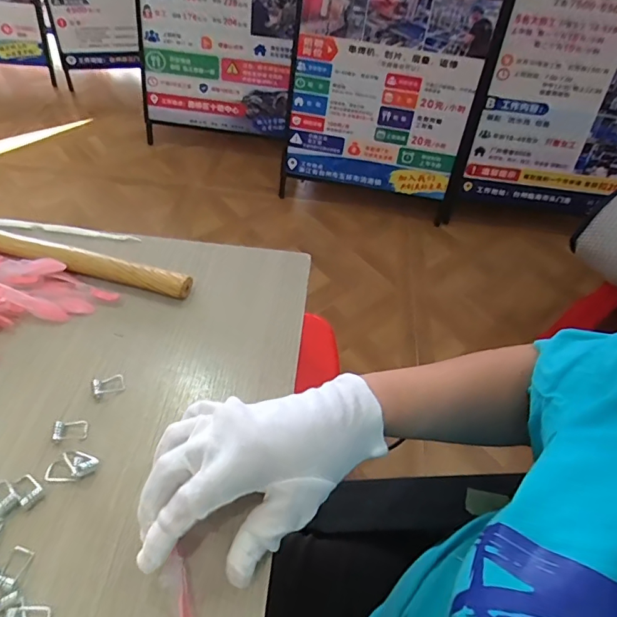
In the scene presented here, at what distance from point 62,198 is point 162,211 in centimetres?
33.6

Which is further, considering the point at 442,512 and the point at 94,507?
the point at 442,512

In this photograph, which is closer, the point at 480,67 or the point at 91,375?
the point at 91,375

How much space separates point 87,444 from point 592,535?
30.1 centimetres

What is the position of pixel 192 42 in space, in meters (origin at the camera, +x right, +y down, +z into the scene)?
(-0.400, -0.917, 1.589)

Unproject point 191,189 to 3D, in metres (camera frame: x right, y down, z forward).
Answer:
(-0.404, -0.410, 1.588)

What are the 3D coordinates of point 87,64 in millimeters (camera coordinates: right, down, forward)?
(-949, -1045, 1979)

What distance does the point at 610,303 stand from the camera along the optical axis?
118.3cm

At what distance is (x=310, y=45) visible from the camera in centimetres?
138.3

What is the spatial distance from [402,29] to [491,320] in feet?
3.040

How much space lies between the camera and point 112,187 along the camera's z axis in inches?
63.29

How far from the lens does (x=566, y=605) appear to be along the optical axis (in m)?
0.195

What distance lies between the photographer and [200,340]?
0.378 meters

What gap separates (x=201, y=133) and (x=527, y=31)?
45.59 inches

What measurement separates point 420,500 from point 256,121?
62.01 inches

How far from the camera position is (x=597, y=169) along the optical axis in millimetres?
1619

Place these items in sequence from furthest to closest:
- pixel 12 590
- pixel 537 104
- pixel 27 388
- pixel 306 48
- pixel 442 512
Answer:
pixel 537 104, pixel 306 48, pixel 442 512, pixel 27 388, pixel 12 590

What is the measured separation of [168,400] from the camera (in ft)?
1.125

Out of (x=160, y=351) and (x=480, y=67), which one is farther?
(x=480, y=67)

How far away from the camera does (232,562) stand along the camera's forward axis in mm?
258

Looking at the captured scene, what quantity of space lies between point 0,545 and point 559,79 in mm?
1869

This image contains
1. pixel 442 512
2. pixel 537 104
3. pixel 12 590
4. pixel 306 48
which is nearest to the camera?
pixel 12 590

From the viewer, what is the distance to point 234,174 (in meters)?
1.682
